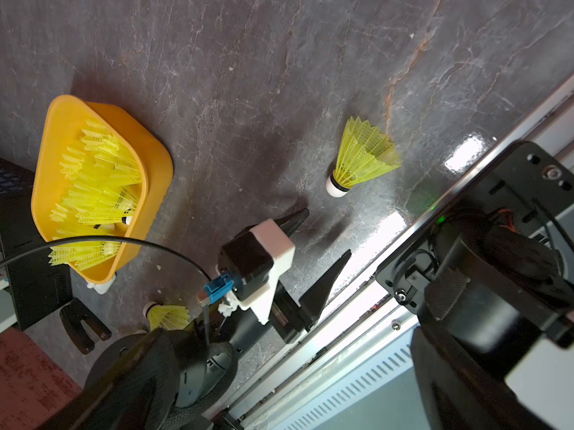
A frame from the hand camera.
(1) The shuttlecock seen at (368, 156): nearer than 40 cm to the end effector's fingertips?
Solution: Yep.
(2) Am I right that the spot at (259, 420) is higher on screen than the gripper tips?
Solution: Nope.
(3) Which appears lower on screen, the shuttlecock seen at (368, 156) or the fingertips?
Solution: The fingertips.
